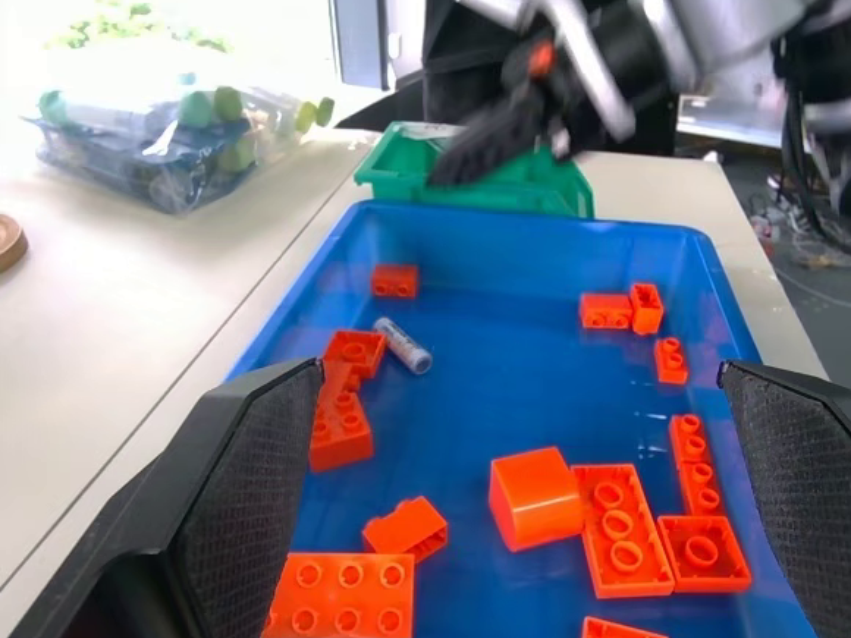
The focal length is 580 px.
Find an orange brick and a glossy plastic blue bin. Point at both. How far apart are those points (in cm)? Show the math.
Orange brick: at (536, 508), depth ≈ 22.6 cm
Glossy plastic blue bin: at (520, 382), depth ≈ 32.3 cm
Offset in the image plane ≈ 4.2 cm
Depth offset = 32.3 - 22.6 = 9.7 cm
Total distance = sqrt(offset in the image plane^2 + depth offset^2) = sqrt(4.2^2 + 9.7^2) = 10.6 cm
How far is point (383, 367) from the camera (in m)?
0.329
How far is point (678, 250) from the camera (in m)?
0.367
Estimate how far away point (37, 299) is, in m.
0.391
